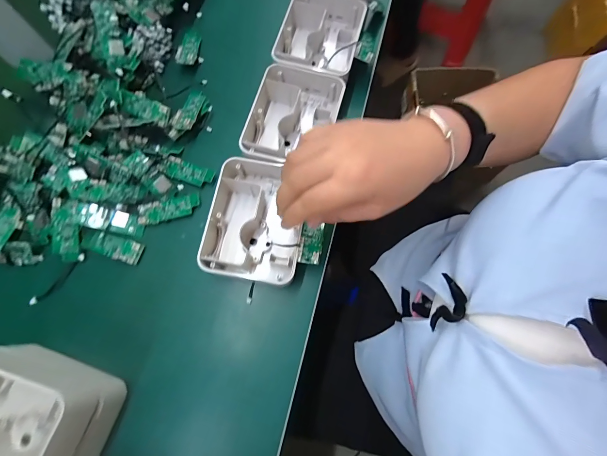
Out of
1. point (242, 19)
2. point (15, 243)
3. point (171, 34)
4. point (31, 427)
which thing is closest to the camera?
point (31, 427)

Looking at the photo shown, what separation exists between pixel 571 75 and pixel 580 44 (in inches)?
48.44

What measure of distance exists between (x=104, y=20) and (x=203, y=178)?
0.218m

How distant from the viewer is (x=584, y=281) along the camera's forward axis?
0.186m

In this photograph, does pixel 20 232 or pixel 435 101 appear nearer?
pixel 20 232

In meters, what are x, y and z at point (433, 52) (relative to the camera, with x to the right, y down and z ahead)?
(0.536, -0.726, 1.235)

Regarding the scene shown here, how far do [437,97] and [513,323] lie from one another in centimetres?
94.3

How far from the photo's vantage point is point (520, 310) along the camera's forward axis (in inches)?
8.21

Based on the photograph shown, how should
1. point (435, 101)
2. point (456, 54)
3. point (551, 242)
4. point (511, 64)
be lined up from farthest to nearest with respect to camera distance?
point (511, 64) > point (456, 54) > point (435, 101) > point (551, 242)

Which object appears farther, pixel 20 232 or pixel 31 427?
pixel 20 232

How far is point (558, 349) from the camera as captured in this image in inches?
7.35

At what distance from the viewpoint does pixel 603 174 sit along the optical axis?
20.5 centimetres

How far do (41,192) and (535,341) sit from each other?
19.33 inches

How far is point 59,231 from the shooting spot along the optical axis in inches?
12.99

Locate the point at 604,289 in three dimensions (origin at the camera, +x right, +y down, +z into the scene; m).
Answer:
(0.178, 0.037, 0.177)

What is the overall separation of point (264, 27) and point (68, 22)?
28.5 cm

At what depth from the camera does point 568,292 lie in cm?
19.1

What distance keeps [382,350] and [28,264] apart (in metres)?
0.426

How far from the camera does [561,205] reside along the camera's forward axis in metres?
0.222

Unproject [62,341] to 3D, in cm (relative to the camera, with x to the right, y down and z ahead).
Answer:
(-26.3, 12.3, 32.6)

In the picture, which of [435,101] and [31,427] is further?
[435,101]

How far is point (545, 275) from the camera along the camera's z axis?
0.206 meters

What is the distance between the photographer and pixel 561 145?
0.296 m
